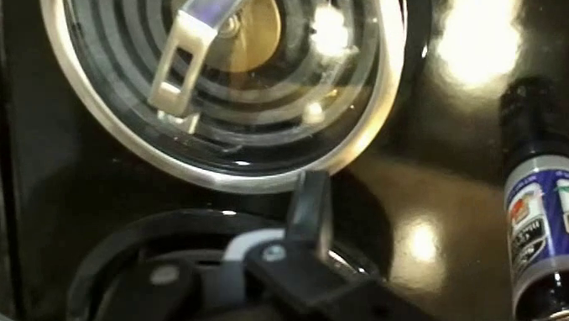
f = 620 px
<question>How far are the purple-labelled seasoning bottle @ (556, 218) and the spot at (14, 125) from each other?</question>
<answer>29.8 cm</answer>
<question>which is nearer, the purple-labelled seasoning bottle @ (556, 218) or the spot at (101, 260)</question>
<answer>the purple-labelled seasoning bottle @ (556, 218)</answer>
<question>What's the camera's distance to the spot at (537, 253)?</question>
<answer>24.3 cm</answer>
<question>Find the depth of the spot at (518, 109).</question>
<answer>29.1 cm</answer>
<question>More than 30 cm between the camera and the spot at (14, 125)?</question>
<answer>yes</answer>
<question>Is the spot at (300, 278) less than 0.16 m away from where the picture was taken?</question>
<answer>yes</answer>
